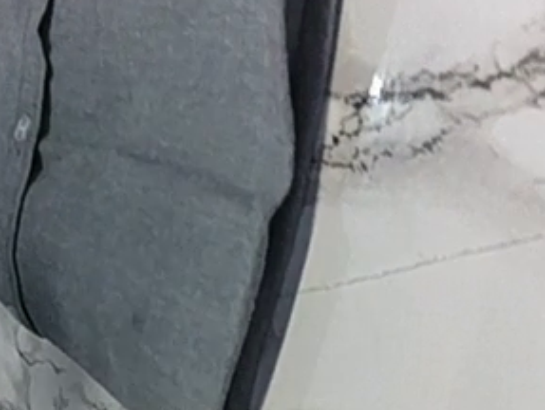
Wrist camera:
From where the picture was taken, the spot at 335,281 is about 7 inches away.
From the lens, the spot at 346,133 is about 8 inches away.
The spot at 120,390 appears at a camera distance of 9 inches.
